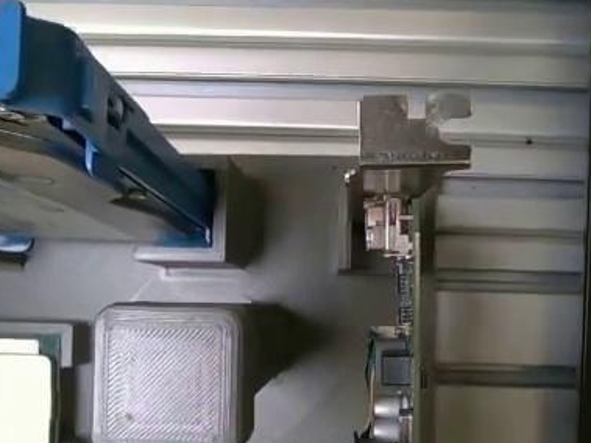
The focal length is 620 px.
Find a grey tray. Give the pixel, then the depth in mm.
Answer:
[290,261], 255 mm

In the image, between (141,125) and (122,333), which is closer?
(122,333)

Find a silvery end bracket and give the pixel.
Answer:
[409,150]

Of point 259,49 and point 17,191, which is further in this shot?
point 259,49

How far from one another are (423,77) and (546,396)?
0.476 ft

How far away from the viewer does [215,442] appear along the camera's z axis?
0.109 metres

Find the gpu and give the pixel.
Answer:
[398,354]

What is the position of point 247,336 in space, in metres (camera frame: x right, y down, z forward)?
(-0.009, 0.022, 0.115)

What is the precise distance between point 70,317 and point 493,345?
6.96 inches

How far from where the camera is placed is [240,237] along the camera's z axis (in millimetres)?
237

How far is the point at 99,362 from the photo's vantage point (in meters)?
0.114

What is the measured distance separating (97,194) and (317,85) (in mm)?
134

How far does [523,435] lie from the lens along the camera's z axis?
0.795ft

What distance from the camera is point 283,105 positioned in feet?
0.889

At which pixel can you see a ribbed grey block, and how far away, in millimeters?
[170,381], 111 millimeters

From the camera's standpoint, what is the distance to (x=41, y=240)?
0.264 m

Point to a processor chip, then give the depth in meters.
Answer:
(0, 401), 0.241 meters

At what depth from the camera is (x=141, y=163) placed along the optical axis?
0.156 m

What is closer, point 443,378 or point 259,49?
point 443,378

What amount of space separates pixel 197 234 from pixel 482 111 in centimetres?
13.2

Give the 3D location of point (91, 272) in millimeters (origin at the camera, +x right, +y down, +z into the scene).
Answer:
(-85, 21, 261)

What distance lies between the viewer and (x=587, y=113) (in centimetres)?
25.8
